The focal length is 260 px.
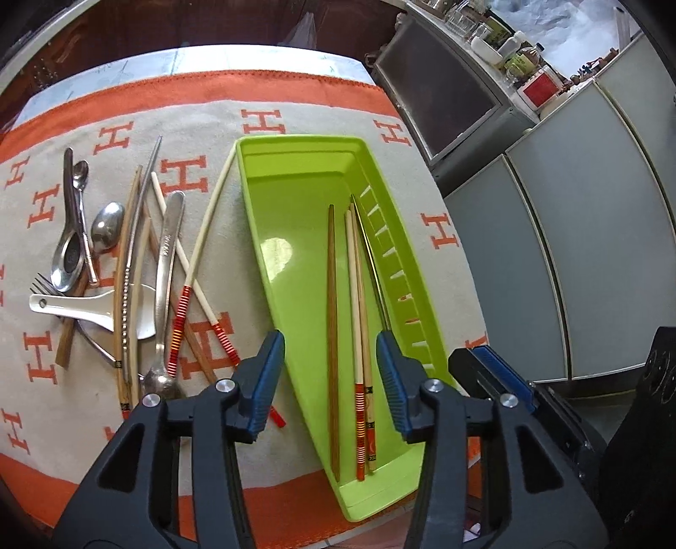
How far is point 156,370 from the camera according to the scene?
0.138 m

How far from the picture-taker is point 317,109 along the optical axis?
0.283 metres

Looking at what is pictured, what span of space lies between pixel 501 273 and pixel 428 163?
38.2cm

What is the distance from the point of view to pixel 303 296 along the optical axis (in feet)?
0.663

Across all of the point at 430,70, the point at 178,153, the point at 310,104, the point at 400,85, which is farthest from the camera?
the point at 400,85

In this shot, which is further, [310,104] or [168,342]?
[310,104]

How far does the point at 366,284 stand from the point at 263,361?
0.142m

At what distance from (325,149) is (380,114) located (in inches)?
6.78

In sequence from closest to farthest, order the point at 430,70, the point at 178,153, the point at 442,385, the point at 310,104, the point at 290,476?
the point at 442,385
the point at 290,476
the point at 178,153
the point at 310,104
the point at 430,70

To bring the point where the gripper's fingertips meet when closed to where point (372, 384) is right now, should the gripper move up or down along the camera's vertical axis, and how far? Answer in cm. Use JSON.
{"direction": "down", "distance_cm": 6.1}

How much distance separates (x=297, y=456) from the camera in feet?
0.519

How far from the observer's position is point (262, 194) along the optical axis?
0.217 meters

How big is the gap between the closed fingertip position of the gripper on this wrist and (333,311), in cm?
7.4

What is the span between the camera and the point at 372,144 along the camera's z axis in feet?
0.961

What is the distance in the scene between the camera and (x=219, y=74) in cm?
25.1

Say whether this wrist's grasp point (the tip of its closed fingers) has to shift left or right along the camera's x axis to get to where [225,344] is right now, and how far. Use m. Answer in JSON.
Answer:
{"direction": "left", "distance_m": 0.074}

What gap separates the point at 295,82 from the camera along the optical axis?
0.289m

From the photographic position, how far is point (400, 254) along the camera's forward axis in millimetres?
207

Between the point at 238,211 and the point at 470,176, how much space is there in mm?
702

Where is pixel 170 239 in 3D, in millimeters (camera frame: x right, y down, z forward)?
(-126, -20, 176)

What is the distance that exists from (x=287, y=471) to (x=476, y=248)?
25.40 inches

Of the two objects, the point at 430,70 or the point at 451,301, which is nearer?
the point at 451,301

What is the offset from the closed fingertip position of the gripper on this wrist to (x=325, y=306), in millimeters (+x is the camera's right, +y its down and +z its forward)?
(-4, -2, 75)

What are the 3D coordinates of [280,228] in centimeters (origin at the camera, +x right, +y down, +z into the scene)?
(-4.2, -3.0, 21.3)

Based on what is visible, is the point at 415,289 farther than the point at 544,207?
No

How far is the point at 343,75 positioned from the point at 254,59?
146 mm

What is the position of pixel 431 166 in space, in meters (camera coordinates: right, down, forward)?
(0.296, -0.290, 0.686)
